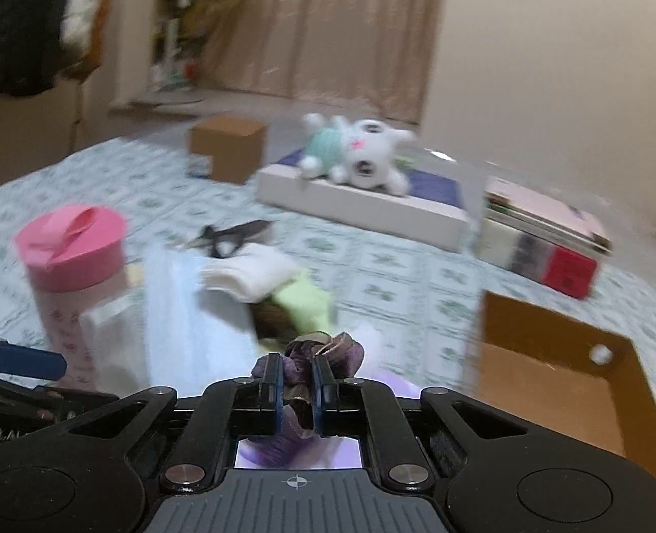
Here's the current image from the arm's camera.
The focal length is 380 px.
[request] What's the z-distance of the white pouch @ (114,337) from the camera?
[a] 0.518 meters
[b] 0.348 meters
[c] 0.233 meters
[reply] c
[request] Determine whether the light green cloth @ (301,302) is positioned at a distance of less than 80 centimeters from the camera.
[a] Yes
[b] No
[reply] a
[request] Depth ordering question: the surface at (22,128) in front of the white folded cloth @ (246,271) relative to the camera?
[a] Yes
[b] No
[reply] b
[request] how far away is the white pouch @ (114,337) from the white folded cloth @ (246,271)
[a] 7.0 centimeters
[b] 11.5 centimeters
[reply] b
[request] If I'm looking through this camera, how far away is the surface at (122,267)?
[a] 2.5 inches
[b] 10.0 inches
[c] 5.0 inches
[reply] b
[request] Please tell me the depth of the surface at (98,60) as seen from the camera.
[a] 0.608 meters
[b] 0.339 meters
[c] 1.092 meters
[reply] c
